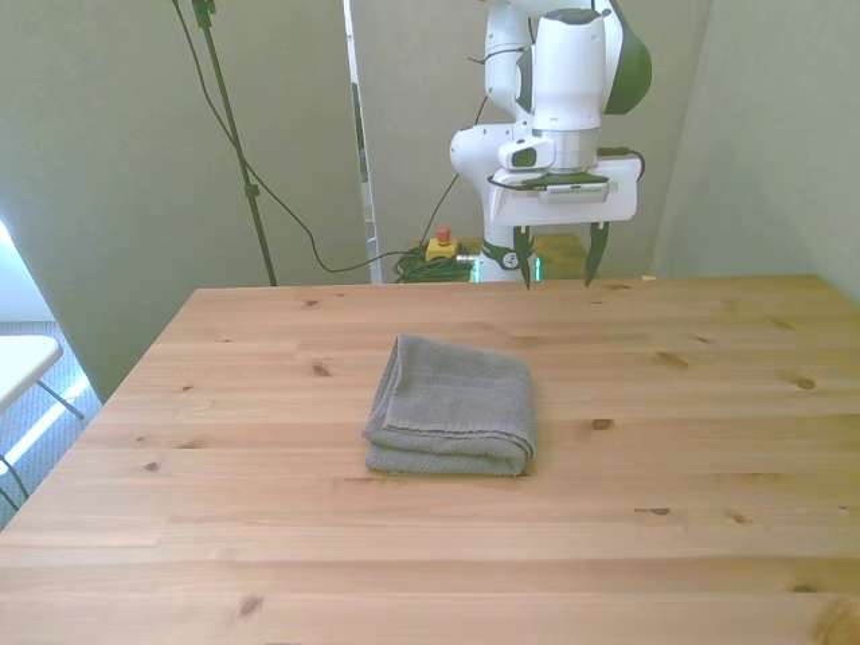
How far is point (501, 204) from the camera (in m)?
0.711
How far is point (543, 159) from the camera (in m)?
0.666
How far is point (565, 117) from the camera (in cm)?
64.1
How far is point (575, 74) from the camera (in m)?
0.616
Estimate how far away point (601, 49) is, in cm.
61.4
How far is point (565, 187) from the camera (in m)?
0.703
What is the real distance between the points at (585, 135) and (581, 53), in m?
0.090
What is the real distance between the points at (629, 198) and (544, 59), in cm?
20.9
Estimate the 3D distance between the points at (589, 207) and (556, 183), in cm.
5.6
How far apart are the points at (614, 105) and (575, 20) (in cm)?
15.3
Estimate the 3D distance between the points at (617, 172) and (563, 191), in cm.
7.1
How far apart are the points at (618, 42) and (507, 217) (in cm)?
26.7
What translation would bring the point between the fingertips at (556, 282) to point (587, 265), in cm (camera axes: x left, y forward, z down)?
-3.9, -2.1, -2.3
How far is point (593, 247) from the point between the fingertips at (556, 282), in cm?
7.2
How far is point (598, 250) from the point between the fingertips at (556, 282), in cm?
7.4
